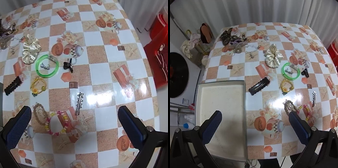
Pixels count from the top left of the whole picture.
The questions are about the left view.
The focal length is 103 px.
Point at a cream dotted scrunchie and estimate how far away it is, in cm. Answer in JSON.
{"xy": [30, 50], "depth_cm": 30.5}
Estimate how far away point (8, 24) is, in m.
0.397
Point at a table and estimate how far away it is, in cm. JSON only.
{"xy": [110, 67], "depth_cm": 30.2}
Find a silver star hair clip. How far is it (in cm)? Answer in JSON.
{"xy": [79, 103], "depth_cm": 27.9}
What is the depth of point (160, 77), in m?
0.569
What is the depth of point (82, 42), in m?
0.337
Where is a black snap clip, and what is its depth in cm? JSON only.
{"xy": [13, 86], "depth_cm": 30.6}
